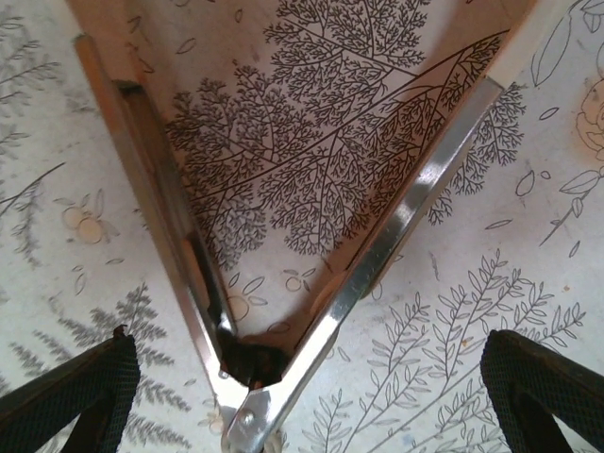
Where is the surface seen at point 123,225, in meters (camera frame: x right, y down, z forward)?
(-0.065, -0.002, 0.132)

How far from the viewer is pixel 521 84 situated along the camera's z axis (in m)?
0.11

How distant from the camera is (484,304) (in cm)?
12.7

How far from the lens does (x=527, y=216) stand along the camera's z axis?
120mm

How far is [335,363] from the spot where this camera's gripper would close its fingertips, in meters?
0.04

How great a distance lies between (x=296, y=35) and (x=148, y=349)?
4.92 inches

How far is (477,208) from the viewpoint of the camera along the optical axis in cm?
12.0

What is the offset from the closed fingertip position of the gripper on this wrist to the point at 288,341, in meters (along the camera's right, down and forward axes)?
(-0.008, 0.009, 0.040)

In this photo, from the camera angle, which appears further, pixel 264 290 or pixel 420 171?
pixel 264 290

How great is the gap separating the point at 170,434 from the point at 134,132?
0.394 ft

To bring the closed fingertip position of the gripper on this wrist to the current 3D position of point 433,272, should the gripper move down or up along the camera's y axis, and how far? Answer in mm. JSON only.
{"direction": "up", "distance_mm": 18}

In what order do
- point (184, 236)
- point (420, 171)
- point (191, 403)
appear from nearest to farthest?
point (420, 171)
point (184, 236)
point (191, 403)

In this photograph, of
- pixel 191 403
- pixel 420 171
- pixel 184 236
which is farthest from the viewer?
pixel 191 403

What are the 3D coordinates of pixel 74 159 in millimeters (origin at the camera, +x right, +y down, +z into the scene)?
(-81, -25, 128)

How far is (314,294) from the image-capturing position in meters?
0.13

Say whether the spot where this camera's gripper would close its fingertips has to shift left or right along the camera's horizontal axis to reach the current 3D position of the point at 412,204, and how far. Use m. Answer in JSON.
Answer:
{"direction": "right", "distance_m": 0.028}

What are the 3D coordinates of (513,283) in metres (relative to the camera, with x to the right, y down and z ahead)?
(0.072, 0.018, 0.125)

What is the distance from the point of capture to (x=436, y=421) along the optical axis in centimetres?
13.8

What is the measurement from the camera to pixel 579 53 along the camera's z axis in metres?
0.11

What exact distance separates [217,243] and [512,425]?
100mm

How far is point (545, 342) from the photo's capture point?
0.13 m

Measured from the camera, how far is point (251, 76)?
117 millimetres

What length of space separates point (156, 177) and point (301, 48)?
61 millimetres

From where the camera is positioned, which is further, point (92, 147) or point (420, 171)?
point (92, 147)

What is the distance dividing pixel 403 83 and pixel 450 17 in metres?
0.02

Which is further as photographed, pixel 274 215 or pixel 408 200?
pixel 274 215

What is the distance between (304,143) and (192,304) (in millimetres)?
63
